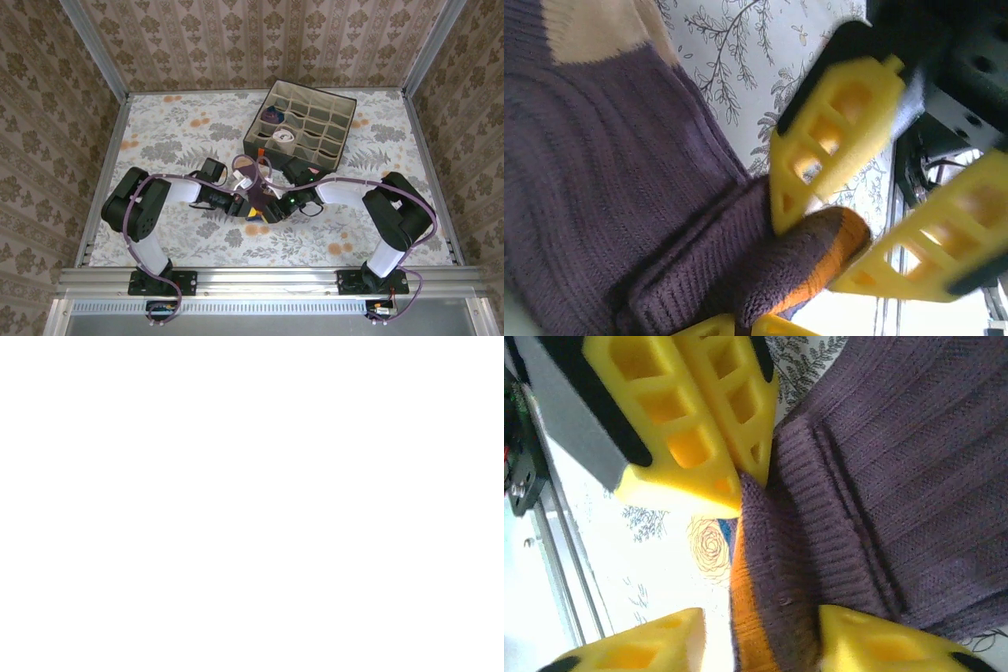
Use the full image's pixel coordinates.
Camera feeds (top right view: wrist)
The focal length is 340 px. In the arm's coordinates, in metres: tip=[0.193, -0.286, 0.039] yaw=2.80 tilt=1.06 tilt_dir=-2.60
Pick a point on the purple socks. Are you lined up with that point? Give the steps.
Purple socks: pixel (587, 172)
Spot straight below the gripper: (706, 328)
Gap right in the image ~ -0.039 m
Gap up in the image ~ 0.042 m
Image right, in the arm's axes = (cos(yaw), sin(yaw)) = (cos(2.80), sin(2.80)) = (-0.942, 0.335)
Image up, in the arm's axes = (-sin(yaw), cos(yaw)) = (-0.335, -0.942)
Move = gap right * image right + gap up * image up = -0.039 * (-0.942, 0.335) + 0.042 * (-0.335, -0.942) = (0.023, -0.053) m
Goal = tip + move = (0.193, -0.286) + (0.023, -0.053) = (0.216, -0.339) m
Length of the move = sqrt(0.023**2 + (-0.053)**2) = 0.058 m
Lined up (within 0.02 m)? 0.058 >= 0.02, so no
